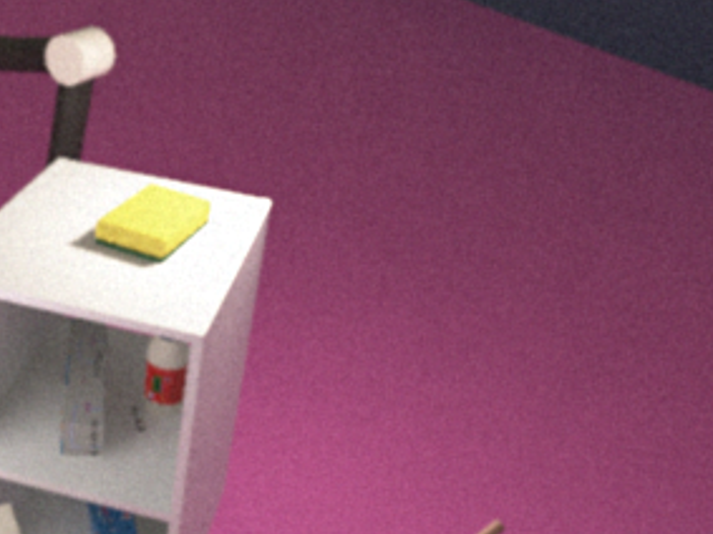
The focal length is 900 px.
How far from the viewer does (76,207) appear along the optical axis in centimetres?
85.6

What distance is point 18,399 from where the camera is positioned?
0.88 metres

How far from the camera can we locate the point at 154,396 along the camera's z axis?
2.943 feet

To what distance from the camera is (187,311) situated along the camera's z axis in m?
0.73

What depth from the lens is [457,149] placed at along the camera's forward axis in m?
2.49

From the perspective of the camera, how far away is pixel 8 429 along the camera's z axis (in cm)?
83.8
